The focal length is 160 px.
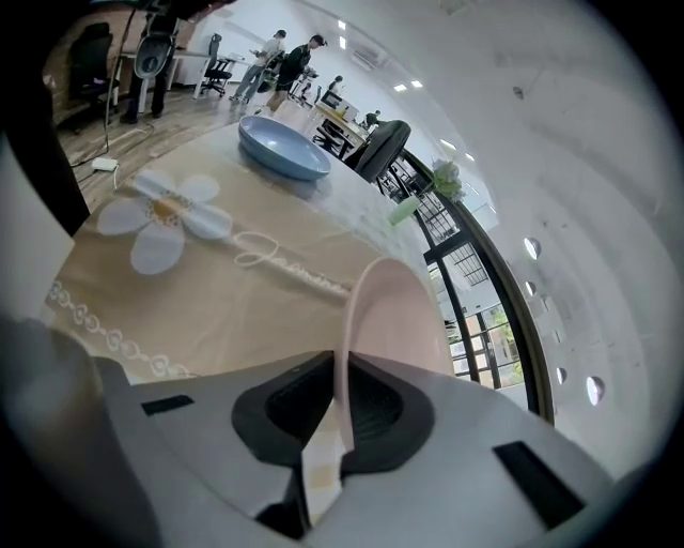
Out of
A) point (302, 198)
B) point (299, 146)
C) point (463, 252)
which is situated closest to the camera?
point (302, 198)

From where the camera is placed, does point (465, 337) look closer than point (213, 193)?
No

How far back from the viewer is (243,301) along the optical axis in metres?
0.161

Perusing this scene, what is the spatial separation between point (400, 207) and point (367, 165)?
94.0 centimetres

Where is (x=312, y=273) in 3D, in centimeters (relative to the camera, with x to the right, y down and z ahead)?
(-4.2, 0.0, 24.1)

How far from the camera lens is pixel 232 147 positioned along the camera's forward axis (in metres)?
0.254

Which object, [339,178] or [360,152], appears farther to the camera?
[360,152]

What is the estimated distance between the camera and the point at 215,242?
16.7 centimetres

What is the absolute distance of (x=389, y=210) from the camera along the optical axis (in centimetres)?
65.5

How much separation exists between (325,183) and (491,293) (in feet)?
21.672

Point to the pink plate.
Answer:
(391, 310)

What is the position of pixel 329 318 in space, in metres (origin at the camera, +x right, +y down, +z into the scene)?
(-0.015, 0.063, 0.222)

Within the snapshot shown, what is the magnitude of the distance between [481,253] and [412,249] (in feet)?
0.962

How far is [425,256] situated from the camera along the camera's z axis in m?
0.768

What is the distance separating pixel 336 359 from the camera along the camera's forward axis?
101mm

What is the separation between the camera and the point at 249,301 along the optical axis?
0.165 metres

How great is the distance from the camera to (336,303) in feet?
0.794

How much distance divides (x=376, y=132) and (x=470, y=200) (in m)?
5.106
